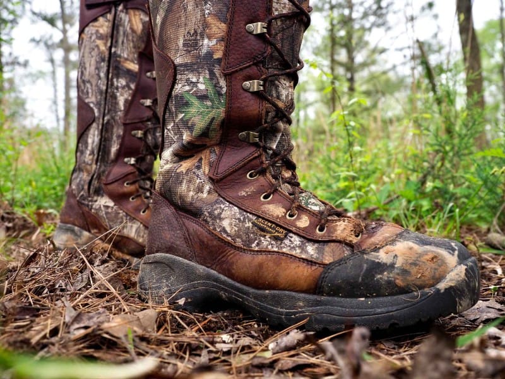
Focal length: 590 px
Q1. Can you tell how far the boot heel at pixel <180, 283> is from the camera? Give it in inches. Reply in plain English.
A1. It's 23.1 inches away.

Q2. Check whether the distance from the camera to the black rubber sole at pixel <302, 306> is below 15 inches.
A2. No.

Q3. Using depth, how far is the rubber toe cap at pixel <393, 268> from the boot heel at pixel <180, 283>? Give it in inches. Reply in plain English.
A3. Best guess: 8.1 inches.

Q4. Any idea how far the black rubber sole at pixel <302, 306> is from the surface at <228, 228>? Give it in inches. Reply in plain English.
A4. Somewhere around 4.1 inches.

